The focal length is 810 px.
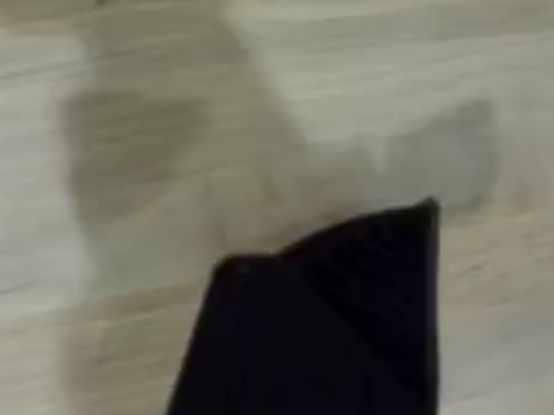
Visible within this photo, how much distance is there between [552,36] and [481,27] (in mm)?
42

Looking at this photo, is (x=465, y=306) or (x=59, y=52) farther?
(x=465, y=306)

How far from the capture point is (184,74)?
1.158 feet

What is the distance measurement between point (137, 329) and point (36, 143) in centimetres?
8.6

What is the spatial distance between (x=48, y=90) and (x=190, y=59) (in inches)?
2.21

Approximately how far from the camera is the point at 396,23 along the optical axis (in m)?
0.37

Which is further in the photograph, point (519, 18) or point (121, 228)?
point (519, 18)

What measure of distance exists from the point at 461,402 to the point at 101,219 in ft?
0.64

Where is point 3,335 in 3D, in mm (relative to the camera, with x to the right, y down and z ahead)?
(-104, 50, 349)

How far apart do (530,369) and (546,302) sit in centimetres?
3.6

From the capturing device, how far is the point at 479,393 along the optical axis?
41.0 centimetres

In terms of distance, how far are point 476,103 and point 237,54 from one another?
11.9 centimetres

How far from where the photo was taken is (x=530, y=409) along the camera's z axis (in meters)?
0.42

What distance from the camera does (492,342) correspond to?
40.9cm

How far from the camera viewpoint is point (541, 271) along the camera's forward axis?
1.349ft

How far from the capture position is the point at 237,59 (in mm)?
358

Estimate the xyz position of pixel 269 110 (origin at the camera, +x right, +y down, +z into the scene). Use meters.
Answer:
(-0.003, -0.043, 0.364)

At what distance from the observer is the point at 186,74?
35.3 centimetres

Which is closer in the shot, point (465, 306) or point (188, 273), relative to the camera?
point (188, 273)

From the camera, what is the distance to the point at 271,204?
1.212ft

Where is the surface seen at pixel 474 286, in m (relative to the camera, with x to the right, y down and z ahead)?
(0.099, 0.040, 0.402)
